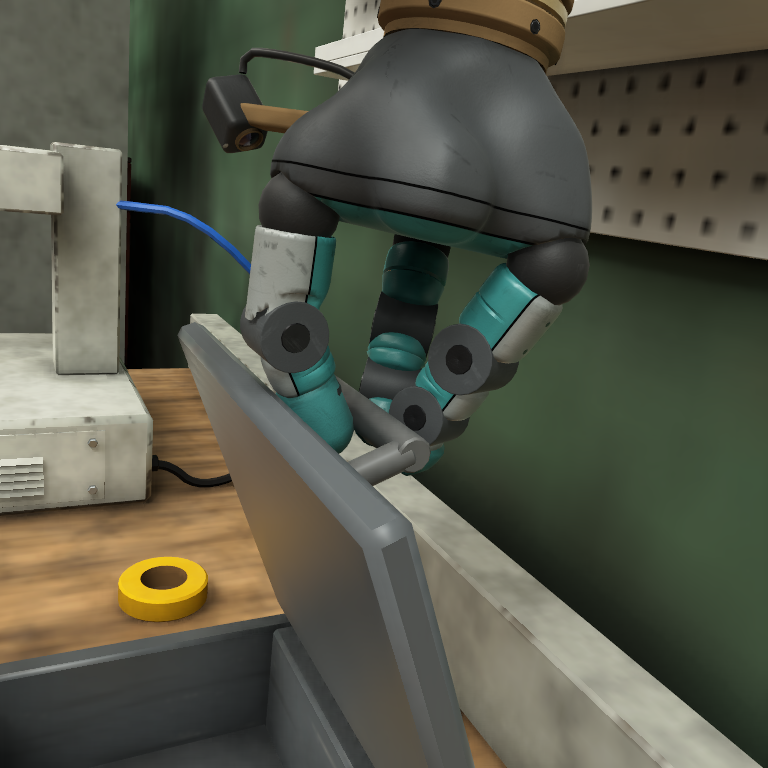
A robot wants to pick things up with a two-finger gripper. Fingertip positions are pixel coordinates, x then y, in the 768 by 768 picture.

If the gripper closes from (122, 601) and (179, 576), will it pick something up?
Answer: No

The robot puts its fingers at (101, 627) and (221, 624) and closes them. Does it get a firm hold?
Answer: No

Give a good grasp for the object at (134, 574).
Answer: [[105, 597], [218, 592]]

